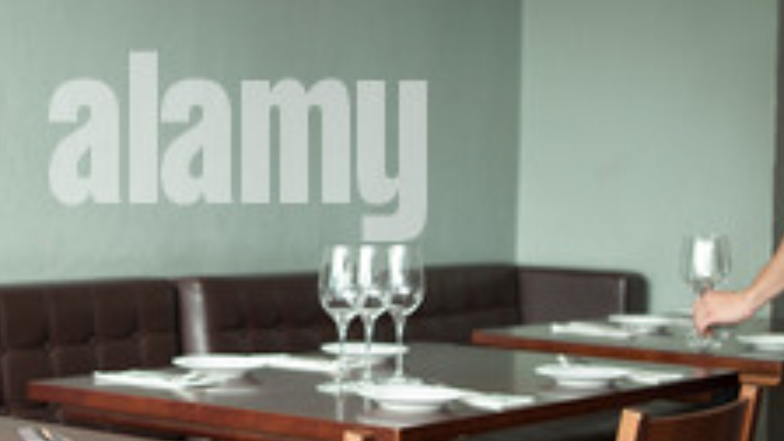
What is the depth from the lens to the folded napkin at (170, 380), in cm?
282.0
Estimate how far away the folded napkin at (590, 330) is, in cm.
401.4
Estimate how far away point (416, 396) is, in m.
2.572
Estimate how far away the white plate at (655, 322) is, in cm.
413.7
